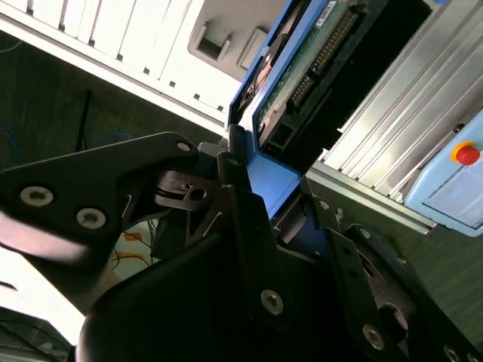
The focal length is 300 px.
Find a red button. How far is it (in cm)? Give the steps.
Pixel: (466, 155)
Edge pixels: (458, 151), (477, 160)
Apparent size = √((477 − 458)² + (160 − 151)²) = 21 px
Real size ≈ 3.0 cm
Depth = focal length × real size / apparent size = 300 × 3.0 / 21 = 42.9 cm
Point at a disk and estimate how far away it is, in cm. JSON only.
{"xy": [317, 44], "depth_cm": 12.1}
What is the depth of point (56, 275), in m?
0.066
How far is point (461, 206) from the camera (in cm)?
54.0
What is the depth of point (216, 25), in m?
0.394
